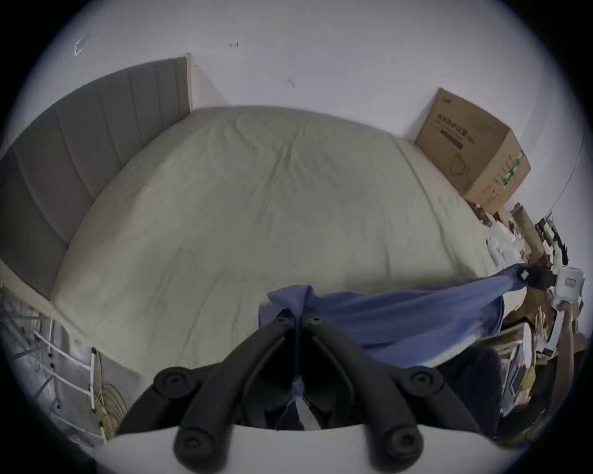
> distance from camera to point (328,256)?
It's about 0.294 m away.
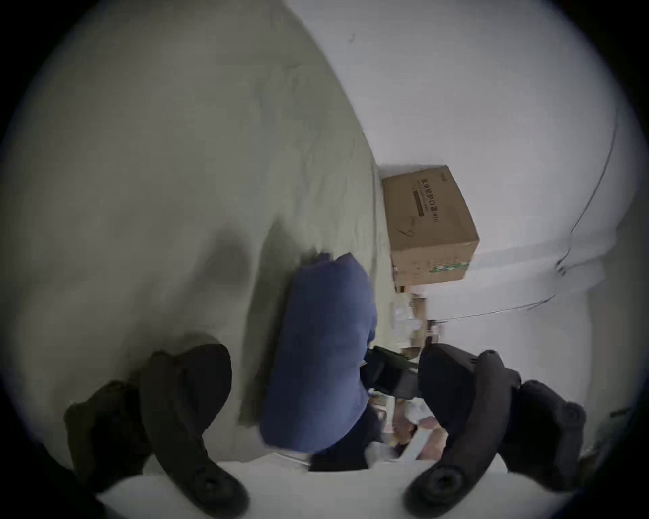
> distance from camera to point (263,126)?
It's about 0.146 m away.
